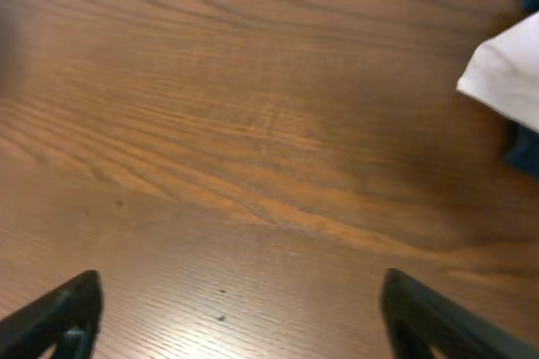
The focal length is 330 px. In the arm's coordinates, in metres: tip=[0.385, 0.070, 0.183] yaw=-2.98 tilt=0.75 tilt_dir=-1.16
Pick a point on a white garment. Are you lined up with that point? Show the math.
White garment: pixel (512, 78)
Going straight down, the gripper lands at: (292, 284)
Error right in the image ≈ 0.169 m
Error up in the image ≈ 0.146 m
Image right, in the arm's axes = (cos(yaw), sin(yaw)) = (cos(-2.98), sin(-2.98)) = (-0.987, -0.161)
Image up, in the arm's axes = (-sin(yaw), cos(yaw)) = (0.161, -0.987)
Move = error right × image right + error up × image up = 0.169 × (-0.987, -0.161) + 0.146 × (0.161, -0.987) = (-0.143, -0.171) m
New position = tip + move = (0.385, 0.070) + (-0.143, -0.171) = (0.242, -0.101) m
Length of the move = √((-0.143)² + (-0.171)²) = 0.223 m
Lined up (within 0.02 m)? 0.223 ≥ 0.02, so no
